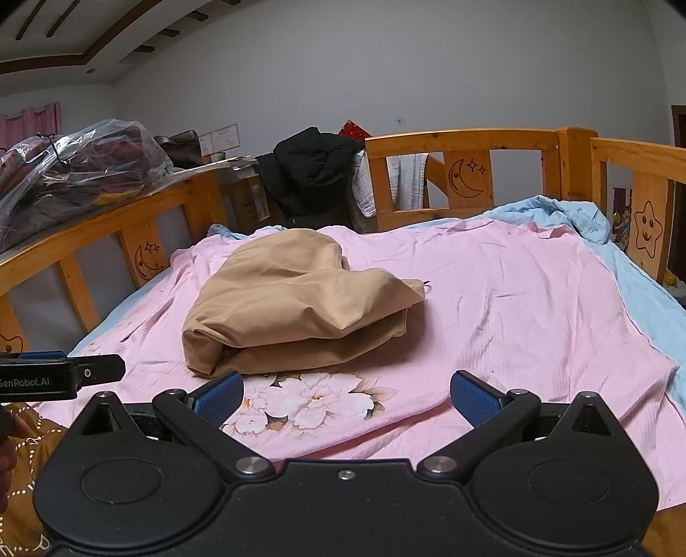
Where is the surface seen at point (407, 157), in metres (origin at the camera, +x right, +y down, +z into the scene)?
(0.219, -0.502, 1.068)

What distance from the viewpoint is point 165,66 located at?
205.7cm

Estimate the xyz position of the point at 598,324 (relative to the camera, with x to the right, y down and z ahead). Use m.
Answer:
(0.282, 0.032, 0.277)

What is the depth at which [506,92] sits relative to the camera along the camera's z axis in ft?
5.60

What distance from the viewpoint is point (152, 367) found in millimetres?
342

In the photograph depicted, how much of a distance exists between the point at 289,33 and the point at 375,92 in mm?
877

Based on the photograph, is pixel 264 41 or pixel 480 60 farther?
pixel 264 41

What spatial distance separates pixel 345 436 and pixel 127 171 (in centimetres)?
67.1

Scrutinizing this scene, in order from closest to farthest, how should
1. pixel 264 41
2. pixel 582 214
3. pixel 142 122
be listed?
1. pixel 582 214
2. pixel 264 41
3. pixel 142 122

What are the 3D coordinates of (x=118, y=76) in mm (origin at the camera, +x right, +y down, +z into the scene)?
(-2461, -2361, 2129)

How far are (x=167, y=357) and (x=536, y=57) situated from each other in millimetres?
2654

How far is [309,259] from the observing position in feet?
1.65

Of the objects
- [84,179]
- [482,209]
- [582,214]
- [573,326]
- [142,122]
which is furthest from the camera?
[142,122]

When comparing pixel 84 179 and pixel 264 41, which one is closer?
pixel 84 179

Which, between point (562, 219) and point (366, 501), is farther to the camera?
point (562, 219)

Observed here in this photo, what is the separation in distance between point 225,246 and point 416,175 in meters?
0.72

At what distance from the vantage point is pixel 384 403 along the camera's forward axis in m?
0.28

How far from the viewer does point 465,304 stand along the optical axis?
1.347 feet

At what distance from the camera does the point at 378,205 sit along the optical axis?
780mm

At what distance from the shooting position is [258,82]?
204.6 centimetres

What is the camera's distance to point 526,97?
1678 mm

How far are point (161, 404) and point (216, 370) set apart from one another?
0.28 metres

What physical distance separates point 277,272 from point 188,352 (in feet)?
0.57
